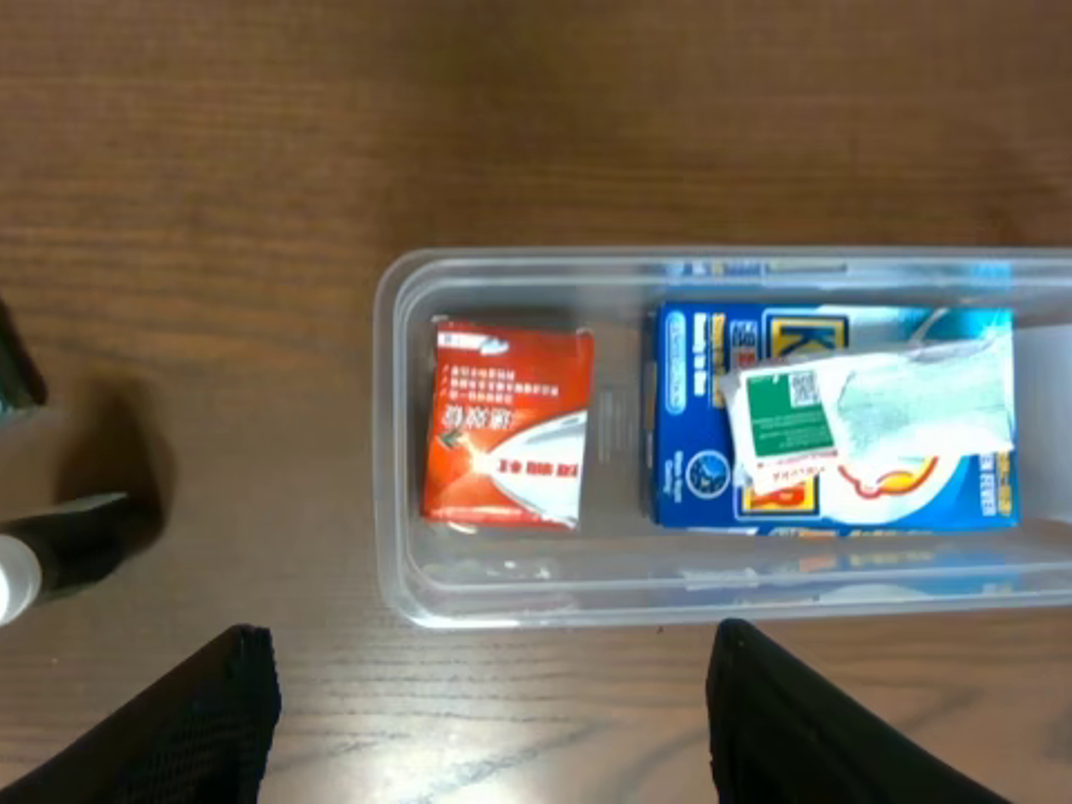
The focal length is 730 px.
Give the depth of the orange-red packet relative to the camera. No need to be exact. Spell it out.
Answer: three hundred eleven millimetres
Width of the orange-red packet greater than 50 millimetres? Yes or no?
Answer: yes
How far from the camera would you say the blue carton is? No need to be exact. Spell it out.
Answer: three hundred twenty-six millimetres
